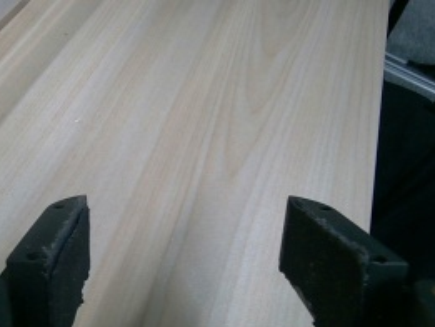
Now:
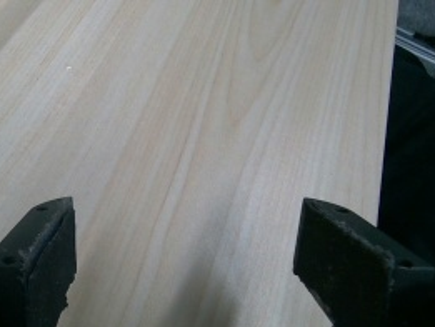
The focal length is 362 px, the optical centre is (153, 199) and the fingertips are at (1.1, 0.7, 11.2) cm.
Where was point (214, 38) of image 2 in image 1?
[213, 91]
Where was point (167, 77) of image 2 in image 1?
[169, 130]
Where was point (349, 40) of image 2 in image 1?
[339, 92]
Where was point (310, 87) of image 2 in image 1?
[303, 138]
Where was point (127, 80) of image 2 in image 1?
[132, 134]
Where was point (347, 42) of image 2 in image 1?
[337, 94]
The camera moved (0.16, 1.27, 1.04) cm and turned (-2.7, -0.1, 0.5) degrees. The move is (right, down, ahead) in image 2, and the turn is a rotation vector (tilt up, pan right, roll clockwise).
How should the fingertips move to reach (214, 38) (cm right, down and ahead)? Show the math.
Same point in image 1: (213, 91)
Lens distortion: small
Corrected for the turn = (213, 91) rotated by (2.7, 0.1, -0.5) degrees = (214, 72)
Disparity in y = 72 - 38 = 34 px
Pixels from centre = 72 - 199 = -127 px
Depth = (focal length * move down - pixels from centre * move ahead) / disparity = (362 * 1.27 - (-127) * 1.04) / 34 = (459.74 - (-132.08)) / 34 = 591.82 / 34 = 17.4 cm
Right of the camera = (x - centre x) * depth / focal length = (214 - 153) * 17.4 / 362 = 2.9 cm
Down from the camera = (y - centre y) * depth / focal length = (38 - 199) * 17.4 / 362 = -7.7 cm
From the fingertips = (right, down, depth) - fingertips = (2.9, -7.7, 17.4) - (1.1, 0.7, 11.2) = (1.8, -8.4, 6.2) cm
Between the fingers? no
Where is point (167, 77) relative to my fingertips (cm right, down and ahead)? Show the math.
Same point in image 1: (169, 130)
Lens distortion: small
Corrected for the turn = (169, 130) rotated by (2.7, 0.1, -0.5) degrees = (169, 112)
Disparity in y = 112 - 77 = 35 px
Pixels from centre = 112 - 199 = -87 px
Depth = (focal length * move down - pixels from centre * move ahead) / disparity = (362 * 1.27 - (-87) * 1.04) / 35 = (459.74 - (-90.48)) / 35 = 550.22 / 35 = 15.7 cm
Right of the camera = (x - centre x) * depth / focal length = (167 - 153) * 15.7 / 362 = 0.6 cm
Down from the camera = (y - centre y) * depth / focal length = (77 - 199) * 15.7 / 362 = -5.3 cm
From the fingertips = (right, down, depth) - fingertips = (0.6, -5.3, 15.7) - (1.1, 0.7, 11.2) = (-0.5, -6.0, 4.5) cm
Between the fingers? no
